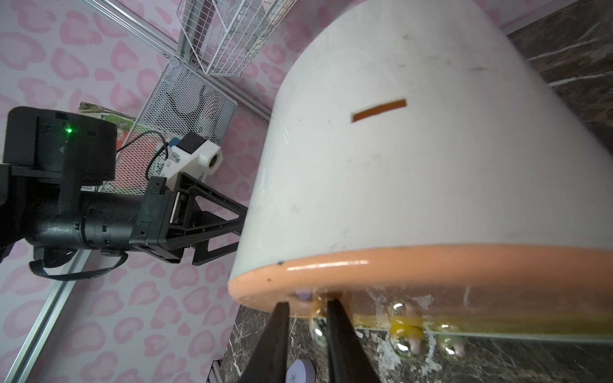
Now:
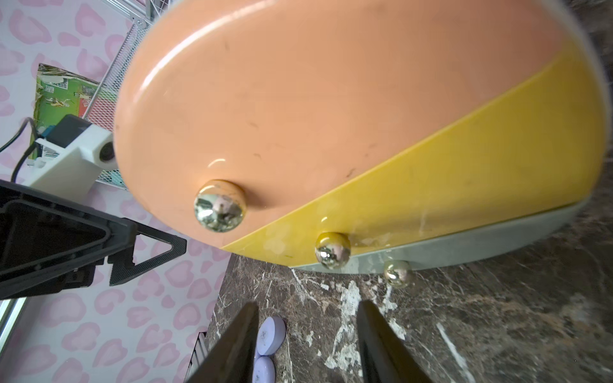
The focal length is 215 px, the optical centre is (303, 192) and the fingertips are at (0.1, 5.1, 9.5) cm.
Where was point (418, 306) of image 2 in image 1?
[465, 372]
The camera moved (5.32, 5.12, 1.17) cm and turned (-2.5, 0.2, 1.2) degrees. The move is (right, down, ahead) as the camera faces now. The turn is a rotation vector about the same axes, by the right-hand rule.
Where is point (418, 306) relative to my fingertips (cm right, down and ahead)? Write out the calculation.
Same point in image 1: (465, 372)
Lens distortion: small, but non-square pixels can throw off triangulation
Depth ≈ 21.3 cm
Right of the camera ≈ 11.4 cm
Down from the camera ≈ 10.6 cm
From the fingertips = (right, down, depth) - fingertips = (11.4, 10.6, 21.3) - (0.1, 5.1, 9.5) = (11.3, 5.5, 11.8) cm
Would the fingertips close on that exact spot? no
